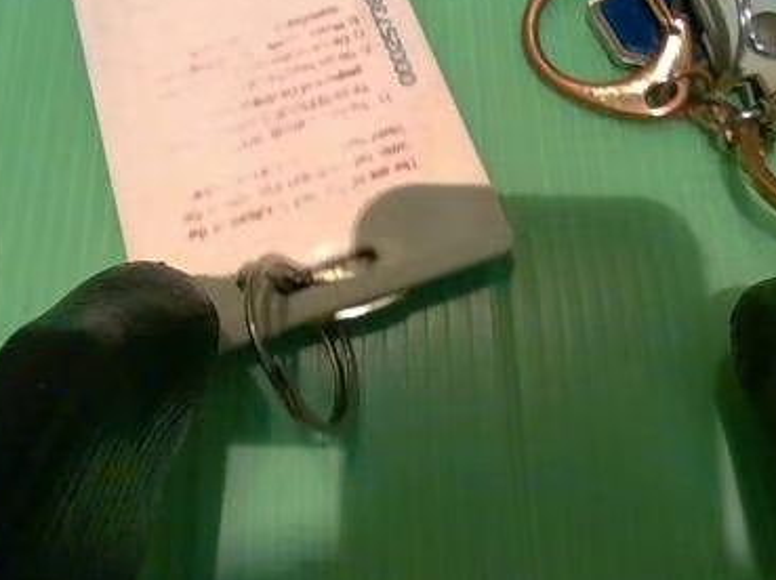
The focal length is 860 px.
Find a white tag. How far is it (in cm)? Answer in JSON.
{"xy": [272, 93], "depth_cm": 11.3}
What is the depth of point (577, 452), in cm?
10.5
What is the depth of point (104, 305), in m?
0.083
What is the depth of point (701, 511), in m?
0.101
